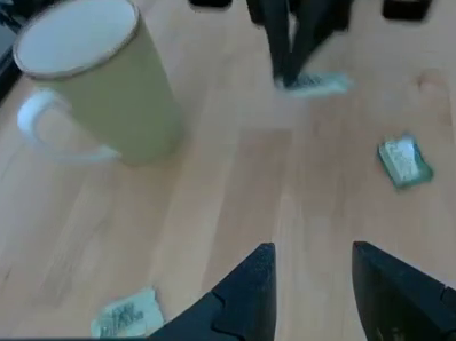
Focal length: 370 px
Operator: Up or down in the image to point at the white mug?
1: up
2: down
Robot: 1
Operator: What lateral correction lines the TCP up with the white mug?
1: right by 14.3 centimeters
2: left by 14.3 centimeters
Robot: 2
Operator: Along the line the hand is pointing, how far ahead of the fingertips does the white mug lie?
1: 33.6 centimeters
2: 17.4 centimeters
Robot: 2
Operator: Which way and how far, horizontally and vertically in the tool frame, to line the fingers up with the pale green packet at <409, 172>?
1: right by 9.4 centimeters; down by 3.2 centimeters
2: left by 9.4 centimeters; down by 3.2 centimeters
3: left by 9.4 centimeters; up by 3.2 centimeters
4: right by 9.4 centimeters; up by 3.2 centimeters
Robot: 1
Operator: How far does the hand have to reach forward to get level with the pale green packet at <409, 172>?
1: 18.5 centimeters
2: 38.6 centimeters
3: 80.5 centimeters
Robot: 1
